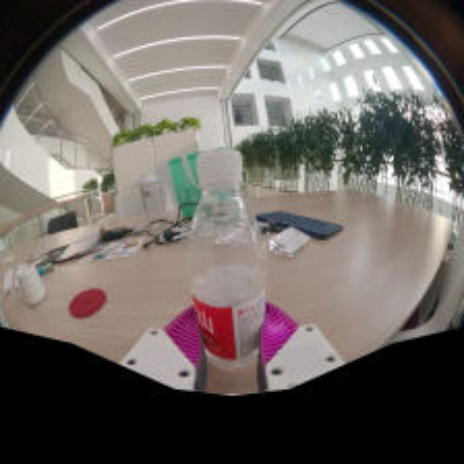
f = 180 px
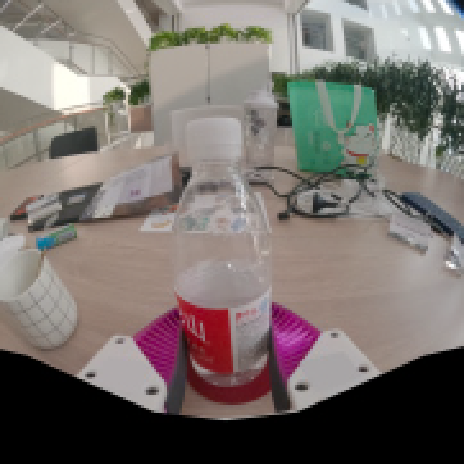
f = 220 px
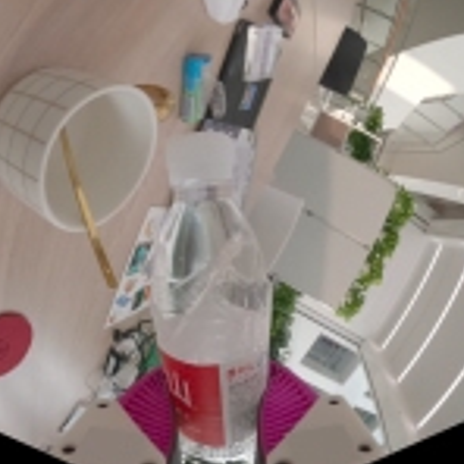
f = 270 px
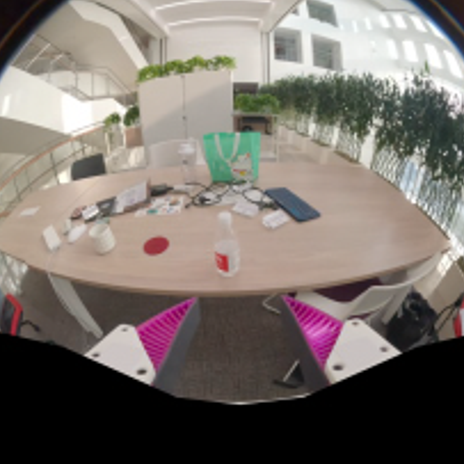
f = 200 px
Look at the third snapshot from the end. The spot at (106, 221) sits 0.363 m from the camera.
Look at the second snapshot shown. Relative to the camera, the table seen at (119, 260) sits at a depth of 0.280 m.
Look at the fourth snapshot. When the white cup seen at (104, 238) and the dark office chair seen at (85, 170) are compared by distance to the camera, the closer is the white cup.
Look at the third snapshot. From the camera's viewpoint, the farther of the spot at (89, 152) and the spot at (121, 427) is the spot at (89, 152).
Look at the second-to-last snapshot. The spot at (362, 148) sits 2.877 m from the camera.
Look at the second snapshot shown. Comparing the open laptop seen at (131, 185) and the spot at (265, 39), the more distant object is the spot at (265, 39).
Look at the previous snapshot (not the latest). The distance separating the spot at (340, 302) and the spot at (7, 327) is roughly 3.048 m.
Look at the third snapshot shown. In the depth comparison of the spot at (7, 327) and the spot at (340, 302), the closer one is the spot at (7, 327).
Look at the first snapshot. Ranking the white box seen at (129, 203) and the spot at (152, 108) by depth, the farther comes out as the spot at (152, 108).
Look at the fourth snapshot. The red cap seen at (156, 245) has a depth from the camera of 0.633 m.
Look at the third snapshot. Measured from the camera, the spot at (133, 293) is 0.437 m away.
